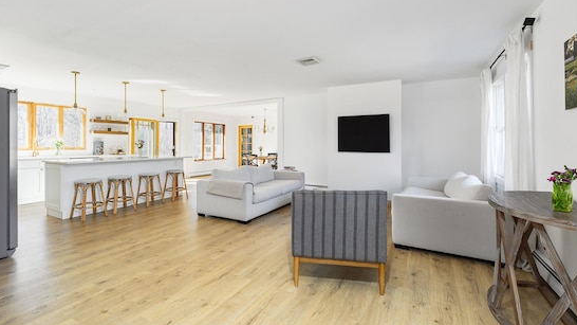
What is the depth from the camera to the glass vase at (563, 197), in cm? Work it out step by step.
Opposite edges: (562, 182), (562, 212)
True size parallel to the image plane ≈ 17.7 cm
Apparent size = 212 - 182 = 30 px
Focal length ≈ 280 px
Distance from the camera = focal length × true size / apparent size = 280 × 17.7 / 30 = 165.2 cm
